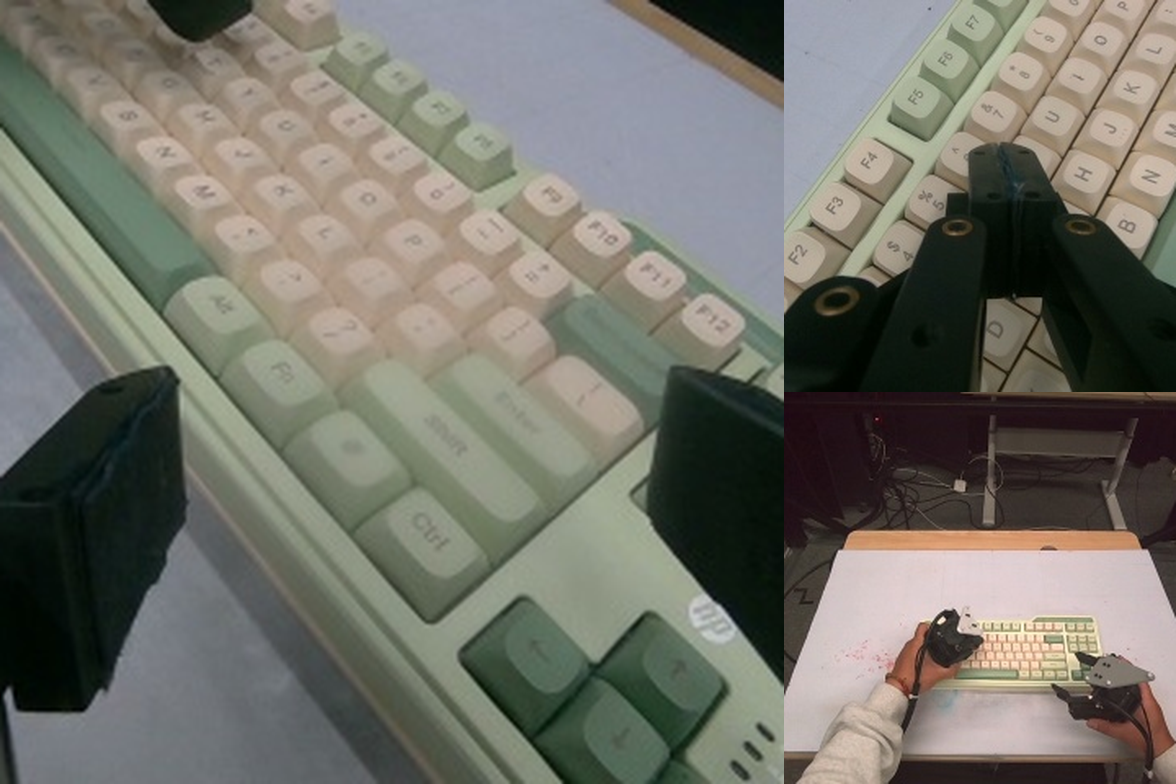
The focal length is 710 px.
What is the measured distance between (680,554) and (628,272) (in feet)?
0.38

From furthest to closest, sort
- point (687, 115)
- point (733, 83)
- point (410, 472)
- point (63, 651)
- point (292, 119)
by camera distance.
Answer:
1. point (733, 83)
2. point (687, 115)
3. point (292, 119)
4. point (410, 472)
5. point (63, 651)

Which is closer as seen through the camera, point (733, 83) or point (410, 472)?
point (410, 472)

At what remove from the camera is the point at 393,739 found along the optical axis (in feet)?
0.46

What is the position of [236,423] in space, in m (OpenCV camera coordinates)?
(-0.034, 0.007, 0.152)

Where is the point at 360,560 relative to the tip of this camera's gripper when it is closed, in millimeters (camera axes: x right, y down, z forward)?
(-10, 27, 27)

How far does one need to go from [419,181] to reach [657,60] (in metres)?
0.26

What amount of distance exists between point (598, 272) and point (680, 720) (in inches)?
4.55

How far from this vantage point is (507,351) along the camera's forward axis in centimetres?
17.4

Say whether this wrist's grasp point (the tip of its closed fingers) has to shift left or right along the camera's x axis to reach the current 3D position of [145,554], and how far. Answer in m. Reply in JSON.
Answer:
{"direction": "left", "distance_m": 0.033}

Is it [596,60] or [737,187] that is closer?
[737,187]

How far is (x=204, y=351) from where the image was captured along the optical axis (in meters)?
0.16

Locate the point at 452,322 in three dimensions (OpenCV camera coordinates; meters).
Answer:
(0.015, -0.018, 0.180)

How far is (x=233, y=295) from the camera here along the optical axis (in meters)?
0.17

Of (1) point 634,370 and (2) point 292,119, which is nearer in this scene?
(1) point 634,370

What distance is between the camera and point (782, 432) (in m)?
0.08

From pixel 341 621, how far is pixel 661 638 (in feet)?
0.20

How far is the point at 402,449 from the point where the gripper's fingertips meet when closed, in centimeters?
4.1

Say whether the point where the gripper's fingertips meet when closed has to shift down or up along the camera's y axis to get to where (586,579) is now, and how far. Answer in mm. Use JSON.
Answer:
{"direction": "down", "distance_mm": 32}

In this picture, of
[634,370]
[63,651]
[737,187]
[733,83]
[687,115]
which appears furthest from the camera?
[733,83]

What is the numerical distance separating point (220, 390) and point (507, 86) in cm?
24.1

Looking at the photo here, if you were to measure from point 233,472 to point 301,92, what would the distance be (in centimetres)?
13.0

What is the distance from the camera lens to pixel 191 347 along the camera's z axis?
16.3cm

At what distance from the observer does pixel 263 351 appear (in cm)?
15.7

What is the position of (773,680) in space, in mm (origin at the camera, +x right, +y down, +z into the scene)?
(75, 57, 143)

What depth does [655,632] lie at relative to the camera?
14.0 cm

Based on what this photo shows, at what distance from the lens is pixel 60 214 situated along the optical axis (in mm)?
178
